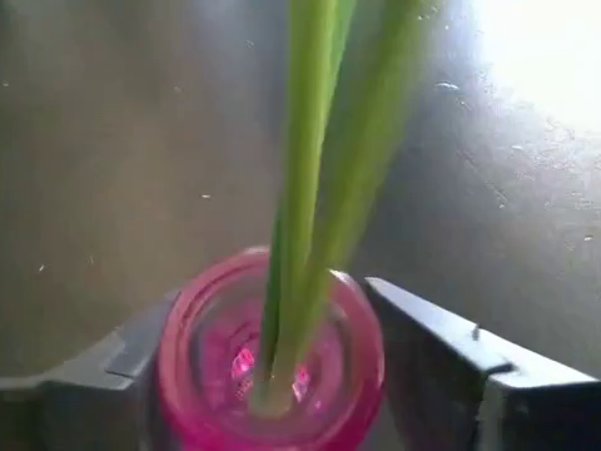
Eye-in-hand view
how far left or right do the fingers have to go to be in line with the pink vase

1.9 centimeters to the left.

